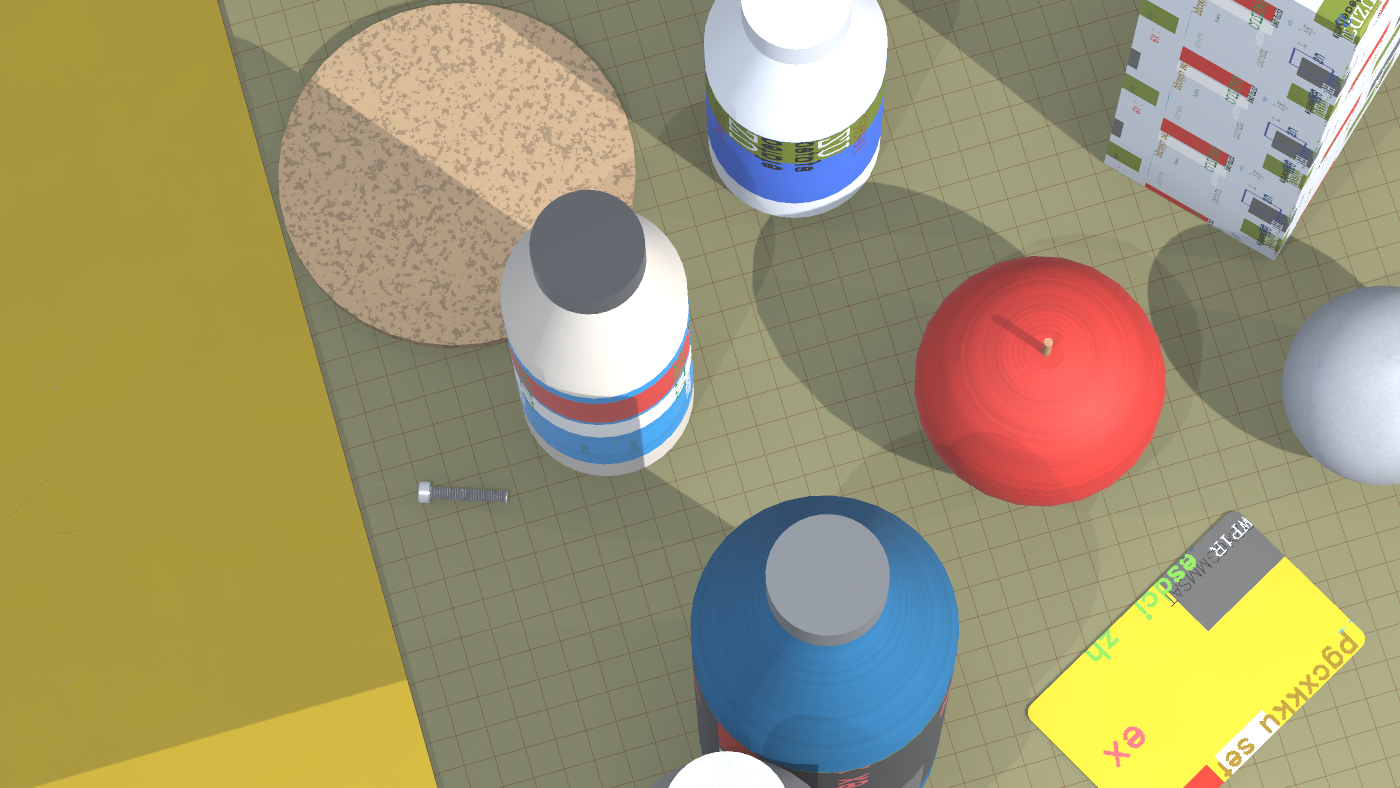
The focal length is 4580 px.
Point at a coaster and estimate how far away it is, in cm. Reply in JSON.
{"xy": [442, 164], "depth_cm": 134.5}
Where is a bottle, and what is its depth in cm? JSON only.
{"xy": [599, 334], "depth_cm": 120.5}
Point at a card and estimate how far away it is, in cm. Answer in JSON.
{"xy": [1198, 667], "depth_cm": 130.8}
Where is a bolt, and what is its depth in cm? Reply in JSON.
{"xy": [459, 494], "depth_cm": 132.0}
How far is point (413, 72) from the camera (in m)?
1.353
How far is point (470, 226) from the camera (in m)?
1.341
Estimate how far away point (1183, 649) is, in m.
1.309
